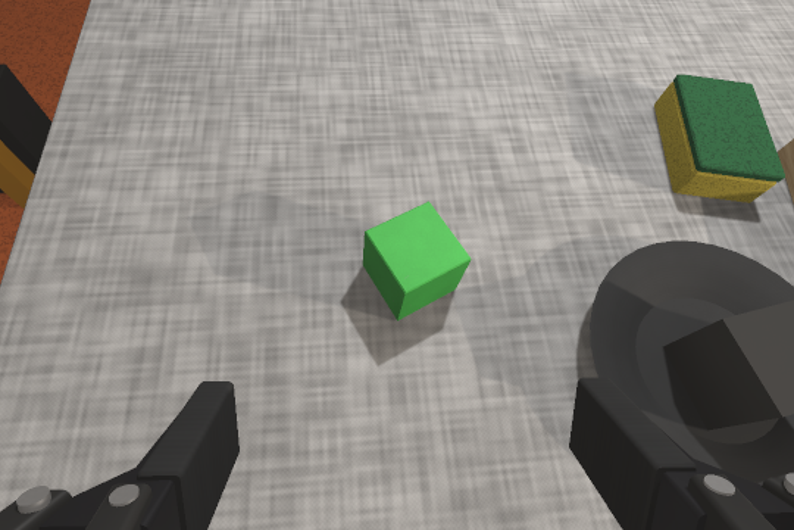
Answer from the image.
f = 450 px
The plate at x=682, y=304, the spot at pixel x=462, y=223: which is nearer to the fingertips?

The spot at pixel x=462, y=223

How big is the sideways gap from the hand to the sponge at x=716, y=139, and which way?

Right by 227 millimeters

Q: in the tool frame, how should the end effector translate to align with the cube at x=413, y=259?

Right by 14 millimeters and up by 10 millimeters

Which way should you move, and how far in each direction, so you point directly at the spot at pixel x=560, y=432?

Right by 93 millimeters and down by 81 millimeters

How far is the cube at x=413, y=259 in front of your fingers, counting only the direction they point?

125 millimeters

